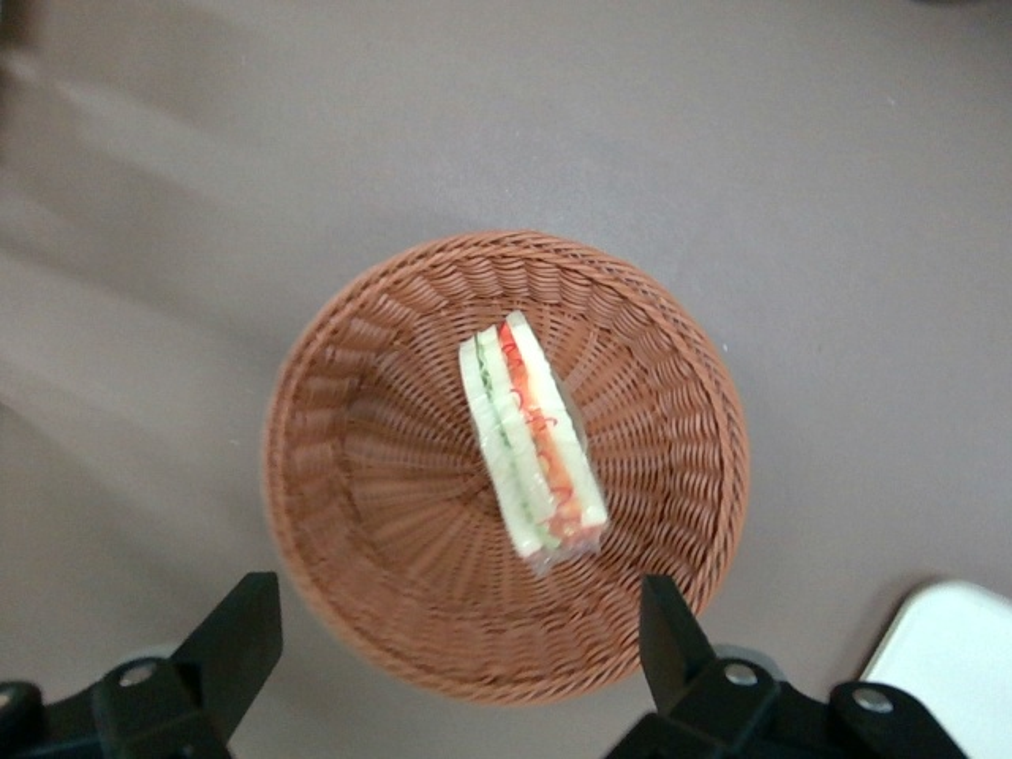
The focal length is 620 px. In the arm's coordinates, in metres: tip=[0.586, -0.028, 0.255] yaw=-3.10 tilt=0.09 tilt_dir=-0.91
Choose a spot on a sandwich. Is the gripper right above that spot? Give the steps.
Sandwich: at (528, 445)
Where the gripper would land: (500, 461)
Offset right in the image: about 0.015 m
Offset up in the image: about 0.008 m
Image right, in the arm's axes = (cos(yaw), sin(yaw)) = (cos(-3.10), sin(-3.10)) = (-0.999, -0.042)
Image up, in the arm's axes = (-sin(yaw), cos(yaw)) = (0.042, -0.999)
Move = offset right * image right + offset up * image up = 0.015 * (-0.999, -0.042) + 0.008 * (0.042, -0.999) = (-0.015, -0.009) m
New position = tip + move = (0.586, -0.028) + (-0.015, -0.009) = (0.571, -0.037) m
Distance to move = sqrt((-0.015)^2 + (-0.009)^2) = 0.017 m
Lined up (within 0.02 m)? 0.017 < 0.02, so yes
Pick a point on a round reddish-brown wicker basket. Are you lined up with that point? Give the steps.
Round reddish-brown wicker basket: at (350, 475)
Where the gripper would land: (500, 461)
Offset right in the image: about -0.107 m
Offset up in the image: about -0.030 m
Image right, in the arm's axes = (cos(yaw), sin(yaw)) = (cos(-3.10), sin(-3.10)) = (-0.999, -0.042)
Image up, in the arm's axes = (-sin(yaw), cos(yaw)) = (0.042, -0.999)
Move = offset right * image right + offset up * image up = -0.107 * (-0.999, -0.042) + (-0.030) * (0.042, -0.999) = (0.106, 0.034) m
New position = tip + move = (0.586, -0.028) + (0.106, 0.034) = (0.692, 0.006) m
Distance to move = sqrt(0.106^2 + 0.034^2) = 0.111 m
Lined up (within 0.02 m)? 0.111 >= 0.02, so no
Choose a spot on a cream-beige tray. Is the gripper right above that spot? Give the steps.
Cream-beige tray: at (955, 664)
Where the gripper would land: (500, 461)
Offset right in the image: about 0.307 m
Offset up in the image: about -0.167 m
Image right, in the arm's axes = (cos(yaw), sin(yaw)) = (cos(-3.10), sin(-3.10)) = (-0.999, -0.042)
Image up, in the arm's axes = (-sin(yaw), cos(yaw)) = (0.042, -0.999)
Move = offset right * image right + offset up * image up = 0.307 * (-0.999, -0.042) + (-0.167) * (0.042, -0.999) = (-0.314, 0.154) m
New position = tip + move = (0.586, -0.028) + (-0.314, 0.154) = (0.272, 0.126) m
Distance to move = sqrt((-0.314)^2 + 0.154^2) = 0.350 m
Lined up (within 0.02 m)? 0.350 >= 0.02, so no
